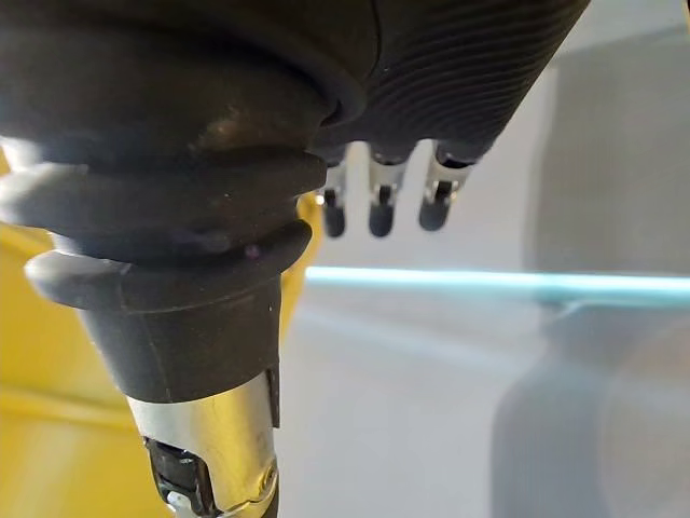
The point at (165, 449) appears at a camera distance of 9 centimeters.
In camera coordinates, the point at (185, 495) has a depth of 9 centimeters.
From where the picture was taken, the point at (248, 284) is about 6 centimeters away.
